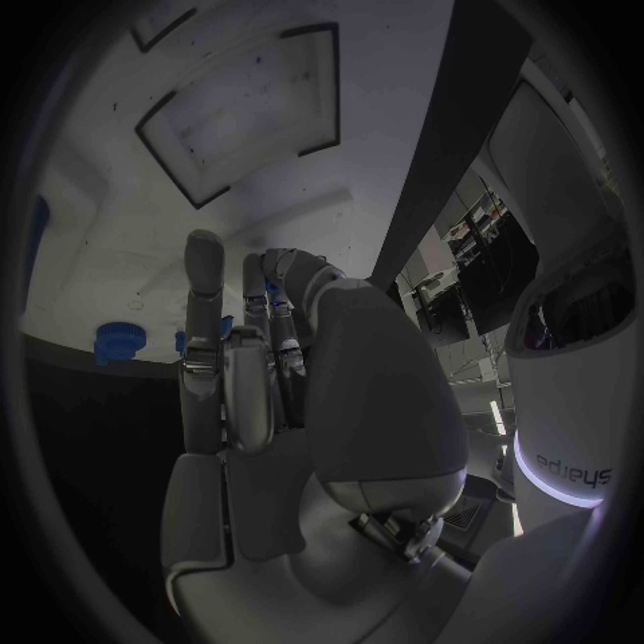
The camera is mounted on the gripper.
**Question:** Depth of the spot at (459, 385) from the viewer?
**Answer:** Roughly 277.8 cm.

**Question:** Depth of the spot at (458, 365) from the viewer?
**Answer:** Roughly 274.7 cm.

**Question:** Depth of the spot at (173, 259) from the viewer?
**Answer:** Roughly 9.9 cm.

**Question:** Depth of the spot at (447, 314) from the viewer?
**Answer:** Roughly 128.2 cm.

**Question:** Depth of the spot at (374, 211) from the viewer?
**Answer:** Roughly 13.9 cm.

